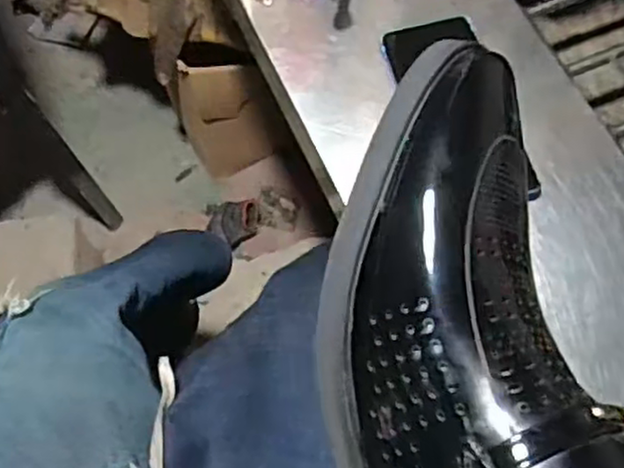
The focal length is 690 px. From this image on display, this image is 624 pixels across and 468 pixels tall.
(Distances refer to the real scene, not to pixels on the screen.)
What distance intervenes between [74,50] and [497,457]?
1.28 m

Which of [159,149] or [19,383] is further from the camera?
[159,149]

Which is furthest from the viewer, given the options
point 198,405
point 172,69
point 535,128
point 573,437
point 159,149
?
point 159,149

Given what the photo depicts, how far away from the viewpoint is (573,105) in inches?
21.40

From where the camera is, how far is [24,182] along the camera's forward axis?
4.067ft

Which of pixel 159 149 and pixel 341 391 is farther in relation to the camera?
pixel 159 149

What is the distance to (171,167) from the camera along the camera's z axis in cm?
130.5

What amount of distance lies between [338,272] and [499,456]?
7.8cm

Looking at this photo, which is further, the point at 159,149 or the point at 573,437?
the point at 159,149

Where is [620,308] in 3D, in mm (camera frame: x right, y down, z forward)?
(208, 50, 489)

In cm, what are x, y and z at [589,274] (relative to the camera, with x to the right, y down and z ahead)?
(19.0, 2.7, 49.4)

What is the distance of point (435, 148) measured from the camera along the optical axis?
0.832ft

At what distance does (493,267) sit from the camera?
0.24 metres

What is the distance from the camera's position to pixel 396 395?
23.0cm

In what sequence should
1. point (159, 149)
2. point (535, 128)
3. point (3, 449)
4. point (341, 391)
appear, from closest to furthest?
point (341, 391)
point (3, 449)
point (535, 128)
point (159, 149)

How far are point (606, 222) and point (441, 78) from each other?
0.29 meters

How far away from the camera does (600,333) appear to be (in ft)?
1.58

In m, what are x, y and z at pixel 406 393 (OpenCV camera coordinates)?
(0.030, 0.051, 0.227)

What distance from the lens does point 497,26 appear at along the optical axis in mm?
564

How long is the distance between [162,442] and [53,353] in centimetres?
8.1

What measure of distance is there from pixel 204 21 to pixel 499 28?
483mm

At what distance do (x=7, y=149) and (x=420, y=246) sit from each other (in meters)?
1.14

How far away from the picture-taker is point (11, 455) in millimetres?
348
